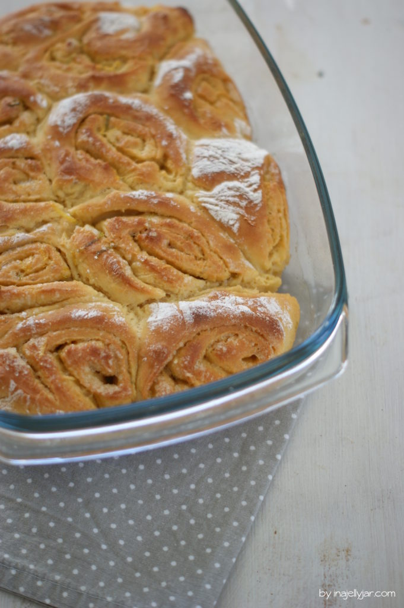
What would a ruler say the baked sweet roll at column 154, row 248 is, lengthwise?
A. 31 mm B. 52 mm C. 18 mm D. 90 mm
Answer:
D
What's the z-distance of the baked sweet roll at column 154, row 248 from the camera?
A. 1926 mm B. 925 mm C. 213 mm D. 444 mm
Answer:
D
